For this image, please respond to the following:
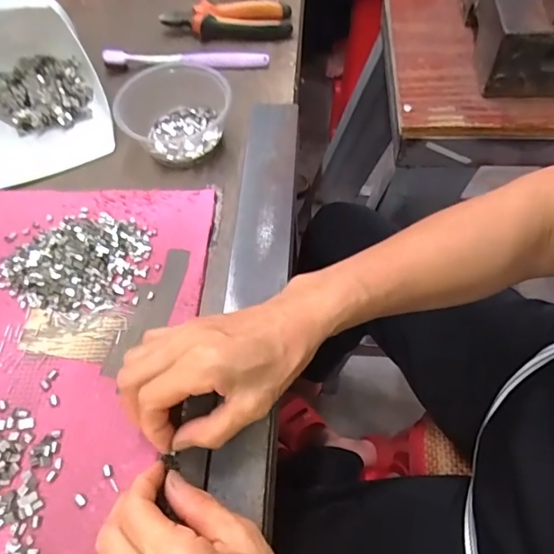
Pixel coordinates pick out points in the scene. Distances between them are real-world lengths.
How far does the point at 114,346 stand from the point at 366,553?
34.0 centimetres

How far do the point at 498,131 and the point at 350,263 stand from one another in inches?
12.18

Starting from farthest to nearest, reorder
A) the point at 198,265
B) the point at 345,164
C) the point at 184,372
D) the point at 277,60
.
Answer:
the point at 345,164
the point at 277,60
the point at 198,265
the point at 184,372

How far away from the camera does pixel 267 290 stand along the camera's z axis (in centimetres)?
39.4

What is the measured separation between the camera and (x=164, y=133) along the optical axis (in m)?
0.477

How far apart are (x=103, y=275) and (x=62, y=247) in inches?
1.72

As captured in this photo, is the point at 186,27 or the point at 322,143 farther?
the point at 322,143

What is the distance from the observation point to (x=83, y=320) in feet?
1.241

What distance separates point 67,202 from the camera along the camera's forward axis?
0.441 metres

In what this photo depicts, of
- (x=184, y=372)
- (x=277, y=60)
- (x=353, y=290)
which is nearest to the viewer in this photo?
(x=184, y=372)

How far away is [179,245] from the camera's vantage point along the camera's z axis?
41.0cm

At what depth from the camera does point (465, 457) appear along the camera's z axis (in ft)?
1.801

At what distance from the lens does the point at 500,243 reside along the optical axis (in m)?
0.335

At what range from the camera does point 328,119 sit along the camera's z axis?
1.388 meters

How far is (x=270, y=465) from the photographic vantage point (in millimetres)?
332

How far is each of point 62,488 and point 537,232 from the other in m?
0.367

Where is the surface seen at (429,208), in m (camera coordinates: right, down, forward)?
(0.201, -0.090, 0.631)

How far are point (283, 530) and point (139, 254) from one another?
0.323m

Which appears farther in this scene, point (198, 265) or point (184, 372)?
point (198, 265)

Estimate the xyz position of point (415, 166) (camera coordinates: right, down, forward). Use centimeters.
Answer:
(16.8, -13.3, 57.9)

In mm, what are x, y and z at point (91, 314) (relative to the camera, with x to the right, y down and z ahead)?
(-146, 29, 380)

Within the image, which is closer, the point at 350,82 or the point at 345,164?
the point at 345,164

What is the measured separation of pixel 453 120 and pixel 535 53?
3.94 inches
